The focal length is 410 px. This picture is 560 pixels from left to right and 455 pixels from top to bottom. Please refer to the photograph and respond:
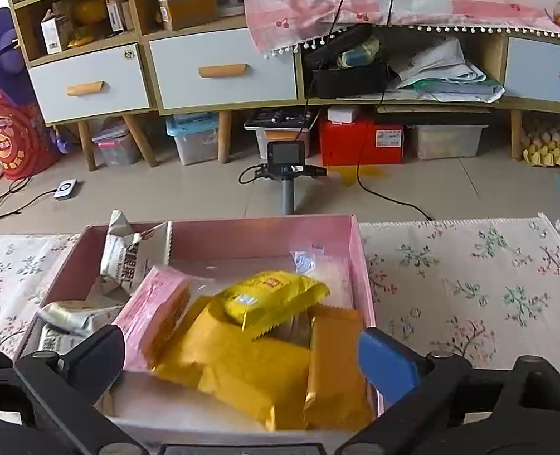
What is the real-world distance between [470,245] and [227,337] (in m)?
0.26

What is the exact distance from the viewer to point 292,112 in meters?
1.09

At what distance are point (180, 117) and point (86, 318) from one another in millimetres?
979

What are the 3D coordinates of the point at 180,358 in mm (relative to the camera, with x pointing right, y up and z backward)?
(-63, -85, -254)

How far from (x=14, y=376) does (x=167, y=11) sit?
3.370 ft

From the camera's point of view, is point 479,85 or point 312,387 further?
point 479,85

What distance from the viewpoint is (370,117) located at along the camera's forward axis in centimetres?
107.3

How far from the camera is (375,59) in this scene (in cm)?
94.5

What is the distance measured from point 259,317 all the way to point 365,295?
7.7 cm

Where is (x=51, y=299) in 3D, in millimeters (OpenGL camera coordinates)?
(-186, -59, -300)

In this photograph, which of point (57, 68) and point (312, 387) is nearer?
point (312, 387)

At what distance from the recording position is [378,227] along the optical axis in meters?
0.41

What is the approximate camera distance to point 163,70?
3.268 feet

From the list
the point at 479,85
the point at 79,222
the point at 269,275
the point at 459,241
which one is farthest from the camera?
the point at 79,222

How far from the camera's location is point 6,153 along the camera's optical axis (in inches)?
48.09

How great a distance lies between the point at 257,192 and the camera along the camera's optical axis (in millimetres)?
1075

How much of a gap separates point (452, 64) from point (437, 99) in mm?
122

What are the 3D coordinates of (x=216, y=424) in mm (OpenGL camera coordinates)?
(-39, -126, -243)

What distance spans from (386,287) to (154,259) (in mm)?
196

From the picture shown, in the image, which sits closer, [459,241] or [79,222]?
[459,241]

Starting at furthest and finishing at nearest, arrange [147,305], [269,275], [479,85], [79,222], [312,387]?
[79,222] > [479,85] > [269,275] > [147,305] > [312,387]

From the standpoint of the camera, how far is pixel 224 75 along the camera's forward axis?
99.7cm

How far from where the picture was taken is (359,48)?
0.91 meters
